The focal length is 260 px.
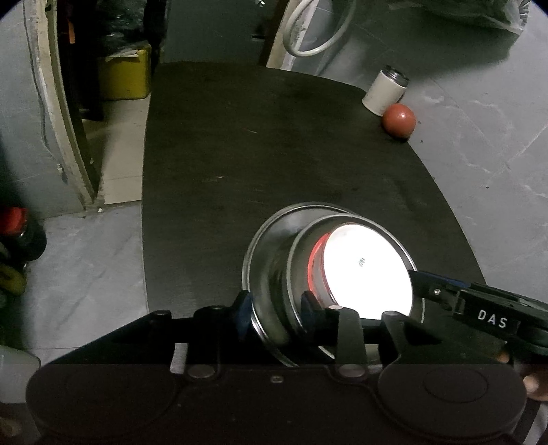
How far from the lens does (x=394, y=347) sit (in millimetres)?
68

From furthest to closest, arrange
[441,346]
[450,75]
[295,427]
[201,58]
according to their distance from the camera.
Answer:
[201,58] > [450,75] > [441,346] > [295,427]

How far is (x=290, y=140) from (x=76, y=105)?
87.8cm

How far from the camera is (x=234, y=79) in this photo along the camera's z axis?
0.388m

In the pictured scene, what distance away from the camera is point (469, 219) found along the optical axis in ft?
1.202

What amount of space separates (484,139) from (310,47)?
575 millimetres

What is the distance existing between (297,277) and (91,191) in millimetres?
1125

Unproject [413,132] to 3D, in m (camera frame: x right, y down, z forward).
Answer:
(0.288, -0.212, 0.453)

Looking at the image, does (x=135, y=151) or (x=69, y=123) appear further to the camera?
(x=135, y=151)

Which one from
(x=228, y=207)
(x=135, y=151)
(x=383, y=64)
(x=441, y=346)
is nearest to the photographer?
(x=441, y=346)

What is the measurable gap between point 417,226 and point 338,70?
550mm

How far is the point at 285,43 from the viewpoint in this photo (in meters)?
0.513

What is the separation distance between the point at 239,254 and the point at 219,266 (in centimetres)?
2.2

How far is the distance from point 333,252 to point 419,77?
0.486 meters

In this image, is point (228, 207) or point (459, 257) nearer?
point (228, 207)

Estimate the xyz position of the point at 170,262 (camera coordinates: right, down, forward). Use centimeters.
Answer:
(-9.3, 2.6, 21.1)

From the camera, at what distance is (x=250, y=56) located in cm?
93.4

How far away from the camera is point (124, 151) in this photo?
112.9 centimetres

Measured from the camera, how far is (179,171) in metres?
0.260

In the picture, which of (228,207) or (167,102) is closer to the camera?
(228,207)

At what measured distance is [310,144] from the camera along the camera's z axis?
0.347 metres

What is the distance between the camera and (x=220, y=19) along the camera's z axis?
0.720 m

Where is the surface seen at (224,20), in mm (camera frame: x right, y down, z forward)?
(-205, -839, 730)
